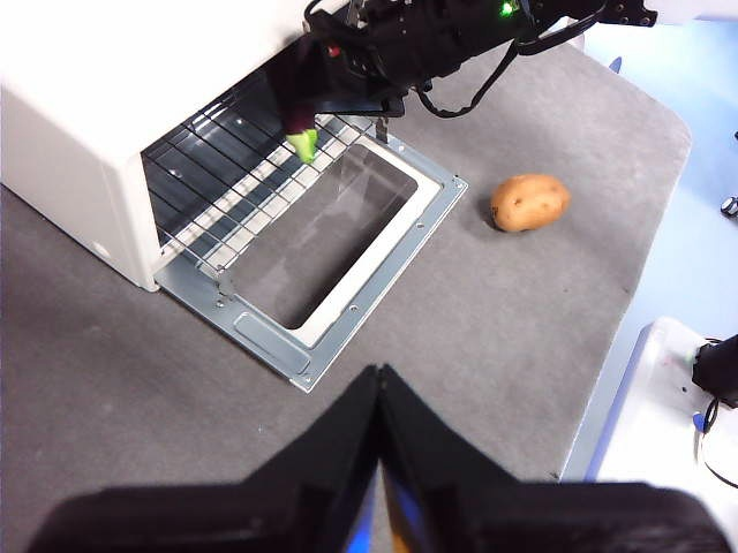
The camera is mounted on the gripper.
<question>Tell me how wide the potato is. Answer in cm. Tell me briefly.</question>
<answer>Somewhere near 6.2 cm.</answer>
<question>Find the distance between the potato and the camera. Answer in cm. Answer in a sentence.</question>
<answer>It's about 57.2 cm away.</answer>
